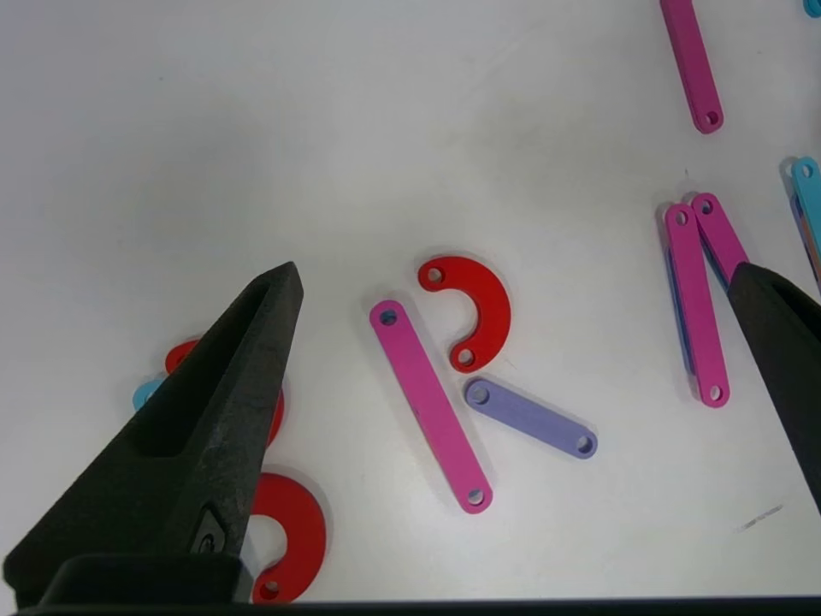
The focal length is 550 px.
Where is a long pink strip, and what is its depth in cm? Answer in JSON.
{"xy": [682, 228], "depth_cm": 34.5}
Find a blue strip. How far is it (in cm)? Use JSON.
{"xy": [811, 193], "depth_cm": 36.9}
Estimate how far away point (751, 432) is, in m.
0.362
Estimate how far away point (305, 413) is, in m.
0.304
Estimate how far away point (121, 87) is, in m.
0.293
